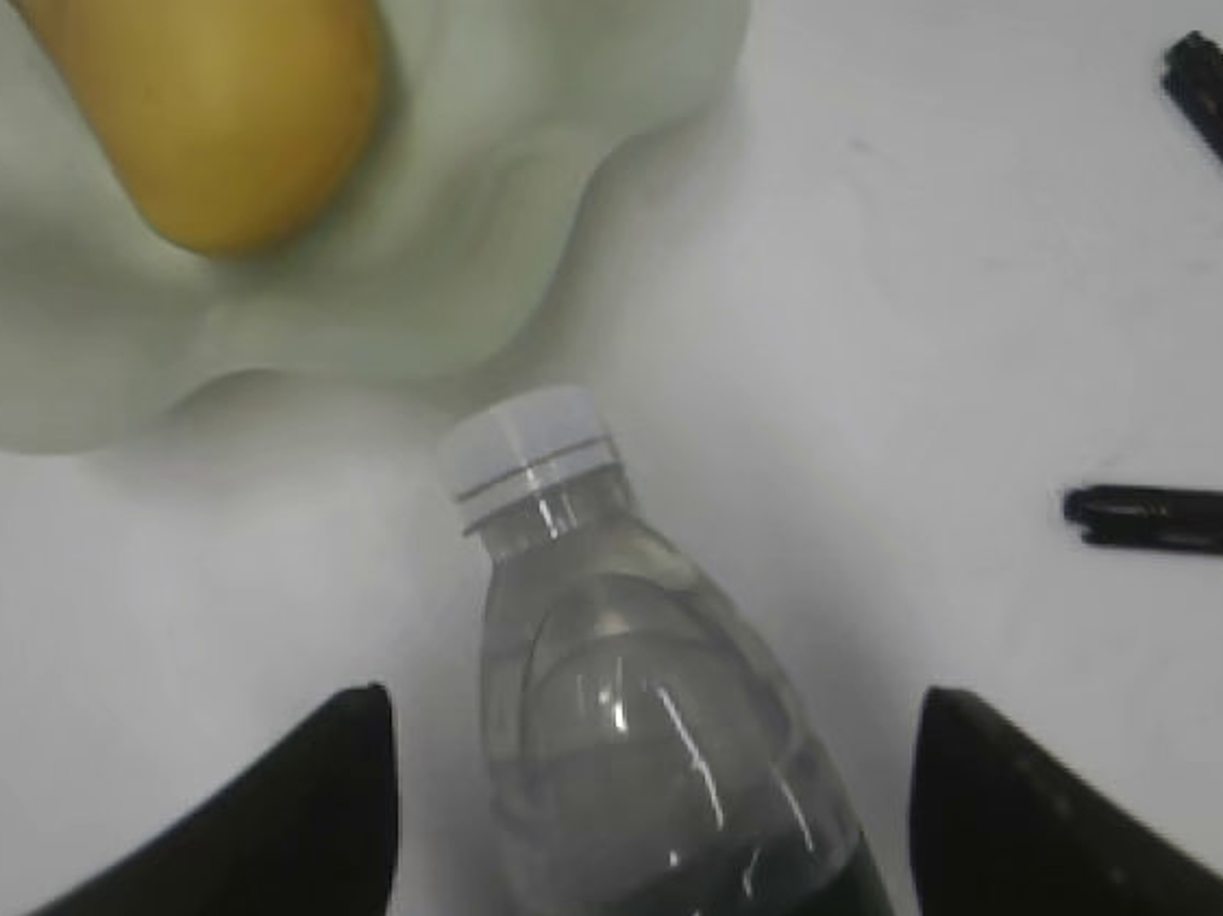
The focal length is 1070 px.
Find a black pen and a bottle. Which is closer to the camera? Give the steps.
Black pen: pixel (1119, 516), depth ≈ 23.8 cm
Bottle: pixel (688, 773), depth ≈ 17.2 cm
Compare the depths: 17.2 < 23.8
Closer to the camera: bottle
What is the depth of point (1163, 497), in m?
0.24
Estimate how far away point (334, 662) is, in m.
0.22
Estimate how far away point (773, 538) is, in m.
0.23
